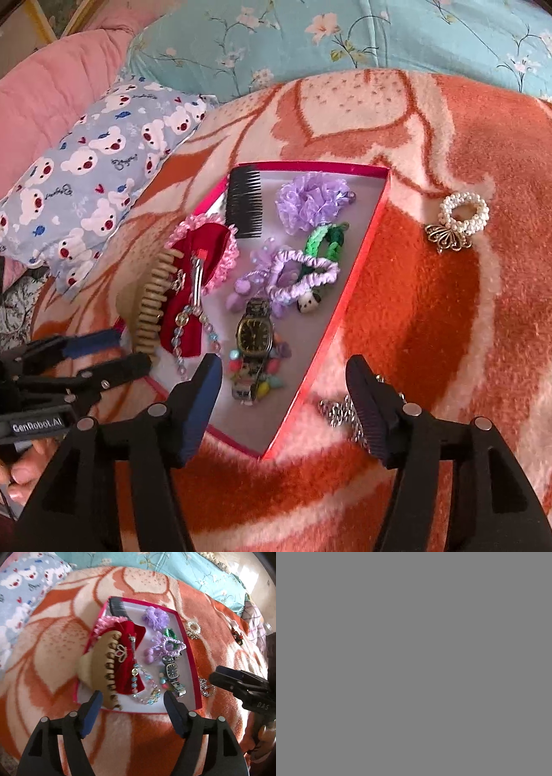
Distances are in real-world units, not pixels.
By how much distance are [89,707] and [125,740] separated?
0.094 metres

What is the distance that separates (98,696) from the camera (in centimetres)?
10.4

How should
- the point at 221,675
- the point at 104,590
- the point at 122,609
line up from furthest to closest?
the point at 104,590, the point at 122,609, the point at 221,675

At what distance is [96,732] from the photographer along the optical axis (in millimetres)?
129

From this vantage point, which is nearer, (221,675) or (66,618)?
(221,675)

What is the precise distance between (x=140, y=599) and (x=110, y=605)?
12.7 cm

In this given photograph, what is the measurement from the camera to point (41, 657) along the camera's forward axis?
0.160 metres

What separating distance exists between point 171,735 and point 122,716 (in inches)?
3.56

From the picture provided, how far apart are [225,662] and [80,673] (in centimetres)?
38.2

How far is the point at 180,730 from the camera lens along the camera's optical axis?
67mm

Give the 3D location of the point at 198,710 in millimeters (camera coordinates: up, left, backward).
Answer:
(-98, -128, -189)

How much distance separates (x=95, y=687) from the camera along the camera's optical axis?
14.0 centimetres

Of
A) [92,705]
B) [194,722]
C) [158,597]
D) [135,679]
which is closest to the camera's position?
[194,722]

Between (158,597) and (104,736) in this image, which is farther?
(158,597)

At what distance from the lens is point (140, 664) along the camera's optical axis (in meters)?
0.203

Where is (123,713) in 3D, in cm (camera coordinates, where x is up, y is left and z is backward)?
(-7.5, 2.1, -15.3)

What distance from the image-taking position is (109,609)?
25.0 centimetres

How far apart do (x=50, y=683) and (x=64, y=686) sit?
0.030m

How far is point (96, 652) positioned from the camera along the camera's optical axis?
148mm

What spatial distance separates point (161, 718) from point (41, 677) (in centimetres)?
22.5

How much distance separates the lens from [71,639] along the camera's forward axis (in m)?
0.197

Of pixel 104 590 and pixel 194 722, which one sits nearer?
pixel 194 722

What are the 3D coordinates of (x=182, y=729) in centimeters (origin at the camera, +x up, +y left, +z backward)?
(-4.8, -3.3, -6.5)
